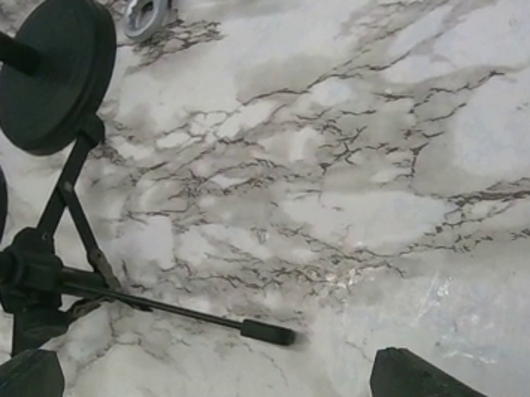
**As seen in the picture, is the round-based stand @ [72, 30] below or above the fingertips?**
Above.

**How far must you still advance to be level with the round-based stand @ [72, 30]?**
Around 281 mm.

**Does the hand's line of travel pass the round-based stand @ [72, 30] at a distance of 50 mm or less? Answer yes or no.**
No.

